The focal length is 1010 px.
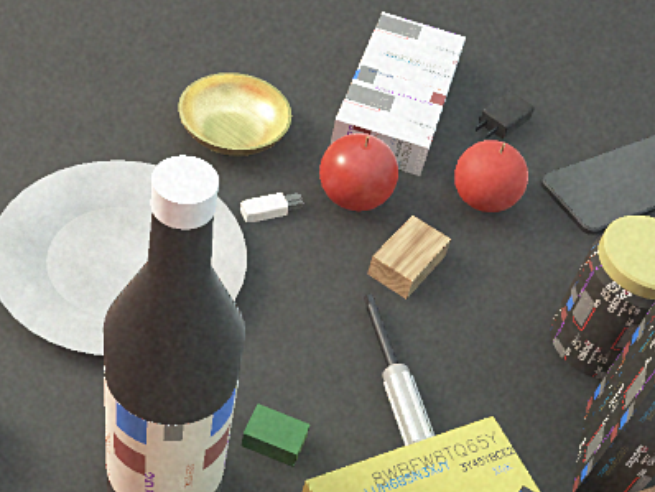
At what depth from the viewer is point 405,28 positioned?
0.998 metres

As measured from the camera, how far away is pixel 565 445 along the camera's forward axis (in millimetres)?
752

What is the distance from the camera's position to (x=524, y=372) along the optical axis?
2.593 ft

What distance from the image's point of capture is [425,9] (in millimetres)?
1087

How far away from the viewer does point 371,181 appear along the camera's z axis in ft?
2.734

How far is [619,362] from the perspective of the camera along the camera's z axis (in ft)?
2.366

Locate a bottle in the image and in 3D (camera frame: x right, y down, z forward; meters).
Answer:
(171,366), at (-0.079, 0.061, 0.508)

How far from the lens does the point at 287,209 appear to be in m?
0.853

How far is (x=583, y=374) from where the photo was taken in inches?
31.44

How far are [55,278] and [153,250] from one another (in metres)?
0.324

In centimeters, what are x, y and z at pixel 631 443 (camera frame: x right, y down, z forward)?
(19.8, 12.9, 65.9)

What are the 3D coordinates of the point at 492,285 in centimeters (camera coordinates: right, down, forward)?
(13.8, 3.3, 84.5)

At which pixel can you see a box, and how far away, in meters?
[400, 88], 0.937 meters
